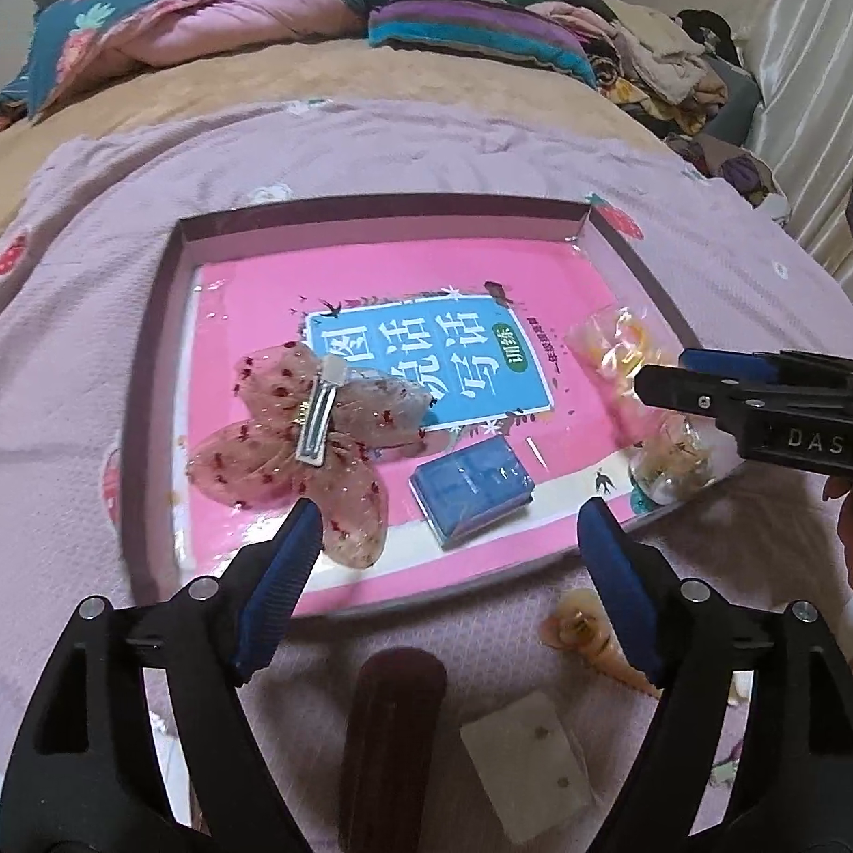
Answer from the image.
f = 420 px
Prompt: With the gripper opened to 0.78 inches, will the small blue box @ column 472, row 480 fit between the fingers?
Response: No.

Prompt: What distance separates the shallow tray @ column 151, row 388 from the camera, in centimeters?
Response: 16.2 centimeters, roughly.

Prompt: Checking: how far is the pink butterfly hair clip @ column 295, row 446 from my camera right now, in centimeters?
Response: 15.6 centimeters or so.

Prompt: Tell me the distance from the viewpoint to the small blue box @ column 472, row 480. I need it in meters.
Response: 0.165 meters.

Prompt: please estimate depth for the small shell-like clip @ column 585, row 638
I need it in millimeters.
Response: It's roughly 143 millimeters from the lens.

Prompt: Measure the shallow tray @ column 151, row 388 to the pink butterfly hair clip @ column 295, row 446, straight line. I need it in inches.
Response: 3.3 inches

